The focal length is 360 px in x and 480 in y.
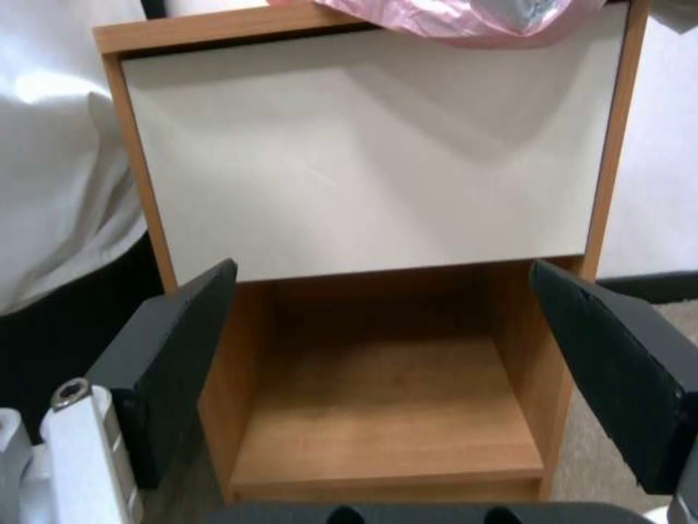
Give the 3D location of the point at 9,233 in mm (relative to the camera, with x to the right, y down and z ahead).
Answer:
(-242, -16, 248)

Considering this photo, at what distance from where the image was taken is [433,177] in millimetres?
266

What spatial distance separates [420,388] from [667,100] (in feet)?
1.710

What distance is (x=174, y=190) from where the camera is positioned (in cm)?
27.1

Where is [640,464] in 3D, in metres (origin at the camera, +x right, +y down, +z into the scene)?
(0.063, 0.033, 0.076)

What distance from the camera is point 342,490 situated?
41.2cm

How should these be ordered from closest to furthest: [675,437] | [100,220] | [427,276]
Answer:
[675,437]
[100,220]
[427,276]

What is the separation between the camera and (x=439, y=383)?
49.1 cm

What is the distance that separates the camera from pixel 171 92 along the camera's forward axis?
244mm

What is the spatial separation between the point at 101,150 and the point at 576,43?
0.378 metres

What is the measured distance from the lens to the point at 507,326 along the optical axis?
48.7 centimetres

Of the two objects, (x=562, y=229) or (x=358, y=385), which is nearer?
(x=562, y=229)

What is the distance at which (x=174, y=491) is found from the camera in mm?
482

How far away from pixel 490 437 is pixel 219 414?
0.321m

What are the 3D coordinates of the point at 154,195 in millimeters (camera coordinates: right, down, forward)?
(-151, -40, 273)

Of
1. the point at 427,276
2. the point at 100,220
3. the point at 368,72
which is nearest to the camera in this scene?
the point at 368,72

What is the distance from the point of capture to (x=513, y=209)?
0.275 meters

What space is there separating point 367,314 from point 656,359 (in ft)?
1.785

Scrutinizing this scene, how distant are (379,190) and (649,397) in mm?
211

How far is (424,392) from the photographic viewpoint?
1.587 feet

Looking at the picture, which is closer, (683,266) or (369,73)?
(369,73)

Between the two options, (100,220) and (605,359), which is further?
(100,220)

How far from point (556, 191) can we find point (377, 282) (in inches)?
15.27
